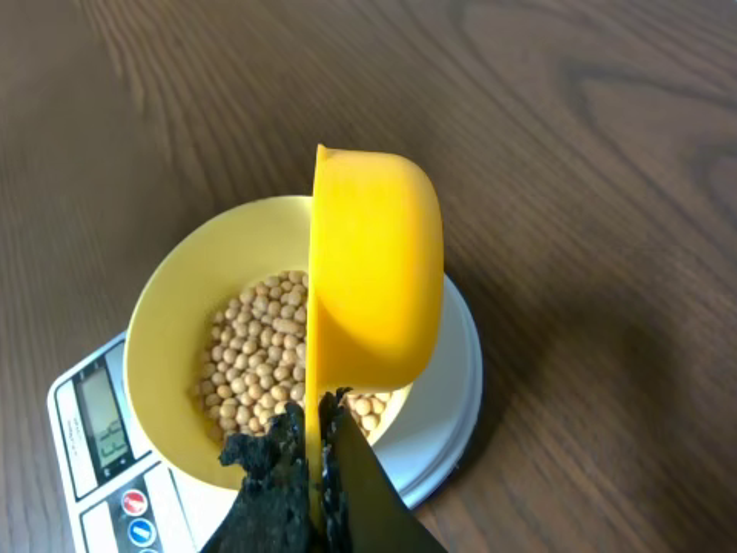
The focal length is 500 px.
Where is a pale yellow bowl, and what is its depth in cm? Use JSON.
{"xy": [168, 329], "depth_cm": 22.0}
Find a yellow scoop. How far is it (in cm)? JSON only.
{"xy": [378, 261], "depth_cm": 10.1}
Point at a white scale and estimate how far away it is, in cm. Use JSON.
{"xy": [459, 386], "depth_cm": 20.4}
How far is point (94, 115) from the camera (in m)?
0.427
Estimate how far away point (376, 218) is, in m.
0.103
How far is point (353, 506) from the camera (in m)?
0.063
